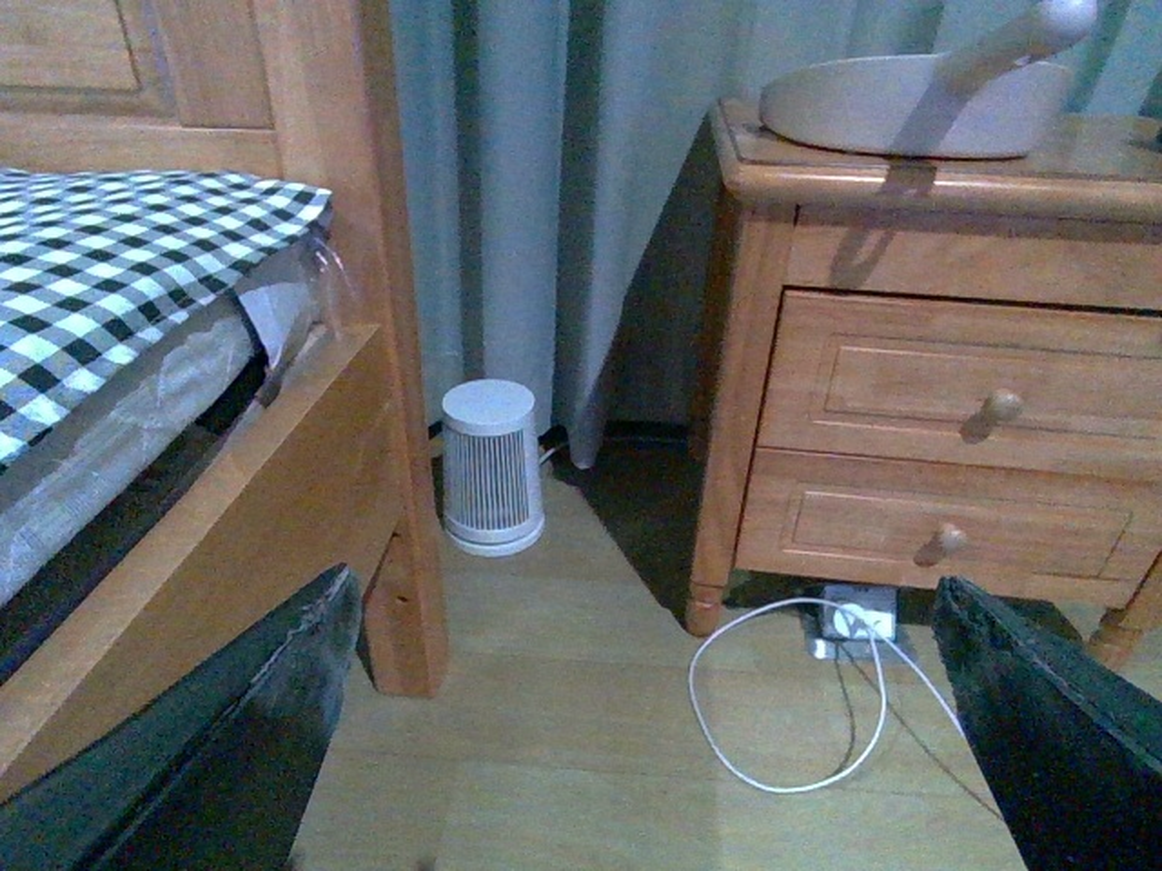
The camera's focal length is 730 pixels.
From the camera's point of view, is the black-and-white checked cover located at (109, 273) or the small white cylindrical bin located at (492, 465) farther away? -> the small white cylindrical bin
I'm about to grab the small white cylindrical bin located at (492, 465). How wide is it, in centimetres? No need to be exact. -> 12 centimetres
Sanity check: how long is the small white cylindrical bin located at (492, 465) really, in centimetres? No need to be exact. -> 22 centimetres
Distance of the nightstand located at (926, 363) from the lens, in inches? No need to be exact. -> 23 inches
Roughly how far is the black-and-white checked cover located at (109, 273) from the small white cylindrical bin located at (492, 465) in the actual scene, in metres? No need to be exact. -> 0.58 metres
